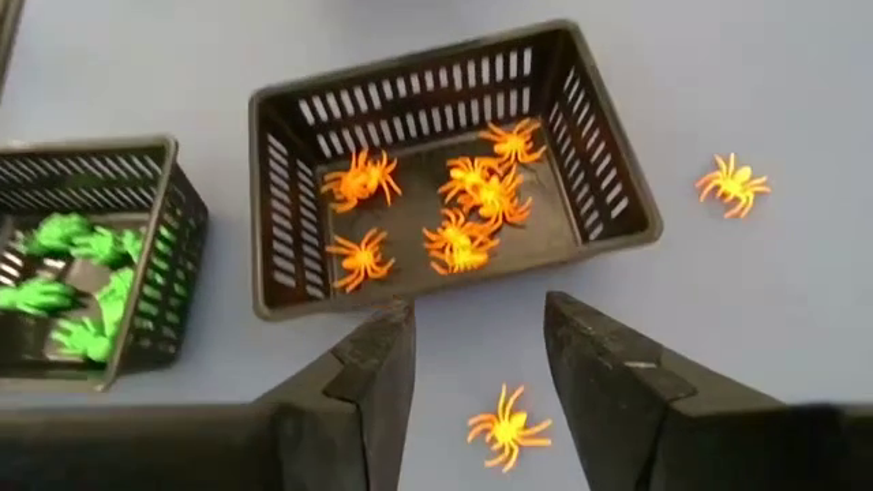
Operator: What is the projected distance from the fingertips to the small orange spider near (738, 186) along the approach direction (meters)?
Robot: That'd be 0.118 meters.
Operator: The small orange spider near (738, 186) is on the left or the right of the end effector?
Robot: Right.
